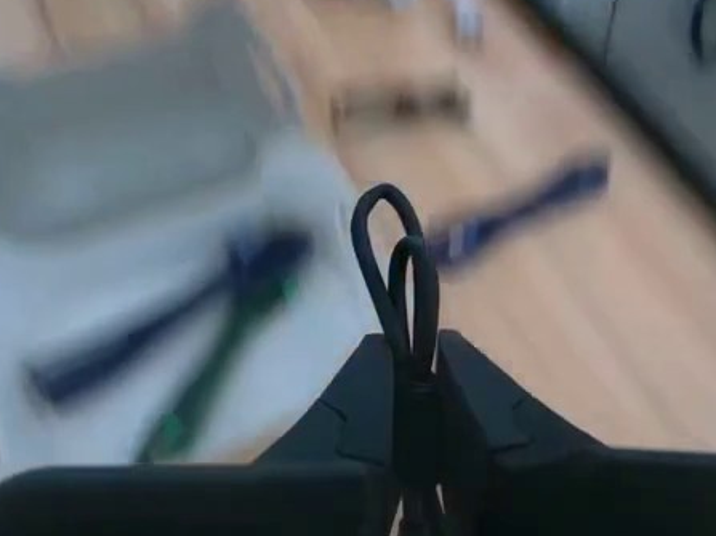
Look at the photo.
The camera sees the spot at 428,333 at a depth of 100 millimetres.
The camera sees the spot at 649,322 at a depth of 342 millimetres.
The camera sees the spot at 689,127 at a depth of 1643 millimetres.
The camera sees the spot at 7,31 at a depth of 414 millimetres.
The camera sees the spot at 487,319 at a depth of 333 millimetres.
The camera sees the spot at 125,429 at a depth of 278 millimetres.
